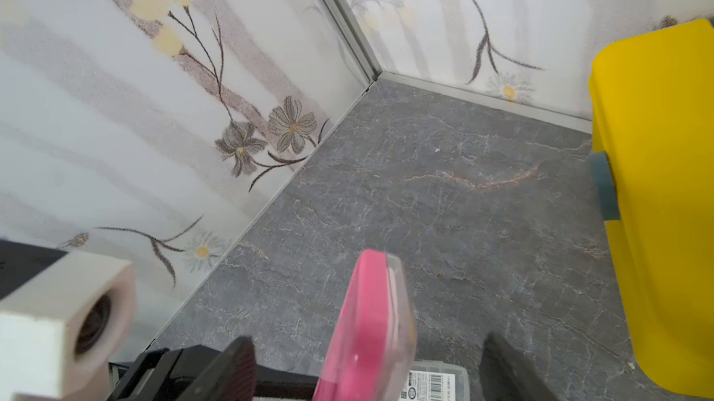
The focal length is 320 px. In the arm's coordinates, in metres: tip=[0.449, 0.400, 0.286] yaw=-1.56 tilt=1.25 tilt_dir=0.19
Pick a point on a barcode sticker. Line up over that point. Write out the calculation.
Barcode sticker: pixel (429, 387)
Spot straight below the gripper: (365, 359)
Offset right in the picture ≈ -0.056 m, after correcting for the viewing angle (in raw pixels, the point is right of the landing spot)
Offset up in the picture ≈ 0.038 m, after correcting for the viewing angle (in raw pixels, the point is below the landing spot)
Picture right, in the arm's axes = (cos(yaw), sin(yaw)) = (cos(-1.56), sin(-1.56)) = (0.011, -1.000)
Picture up, in the arm's axes = (-sin(yaw), cos(yaw)) = (1.000, 0.011)
Move = offset right × picture right + offset up × picture up = -0.056 × (0.011, -1.000) + 0.038 × (1.000, 0.011) = (0.037, 0.056) m
New position = tip + move = (0.449, 0.400) + (0.037, 0.056) = (0.486, 0.456) m
Distance to move = √(0.037² + 0.056²) = 0.067 m
Lined up to begin with (within 0.02 m)? 0.067 ≥ 0.02, so no
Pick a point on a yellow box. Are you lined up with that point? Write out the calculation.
Yellow box: pixel (704, 94)
Spot straight below the gripper: (365, 359)
Offset right in the picture ≈ 0.184 m
Offset up in the picture ≈ 0.147 m
Picture right, in the arm's axes = (cos(yaw), sin(yaw)) = (cos(-1.56), sin(-1.56)) = (0.011, -1.000)
Picture up, in the arm's axes = (-sin(yaw), cos(yaw)) = (1.000, 0.011)
Move = offset right × picture right + offset up × picture up = 0.184 × (0.011, -1.000) + 0.147 × (1.000, 0.011) = (0.149, -0.182) m
New position = tip + move = (0.449, 0.400) + (0.149, -0.182) = (0.598, 0.218) m
Distance to move = √(0.149² + (-0.182)²) = 0.235 m
Lined up (within 0.02 m)? 0.235 ≥ 0.02, so no
